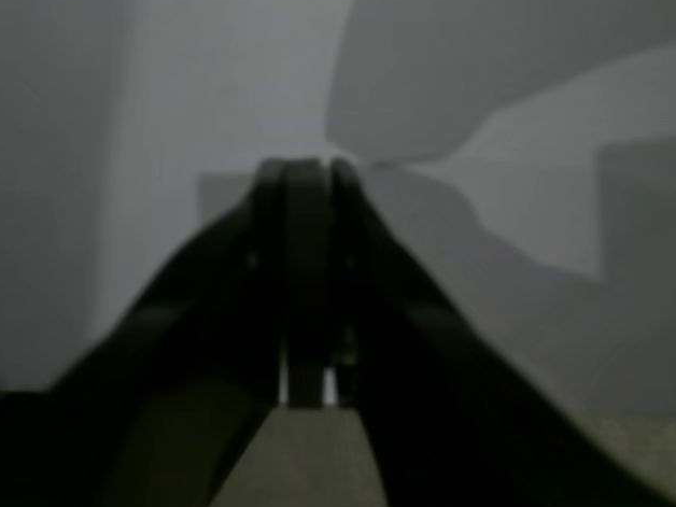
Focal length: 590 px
Guess how far the spot at pixel (66, 337) is from the lens. Report lengths in centimetres.
18.1 cm.
Please tell me the depth of the spot at pixel (435, 19) as seen from the camera. Report lengths in centimetres.
11.9 cm.
Work out how far the spot at pixel (15, 78) is from the camera's viewpoint. Report lengths in centimetres.
15.8 cm.
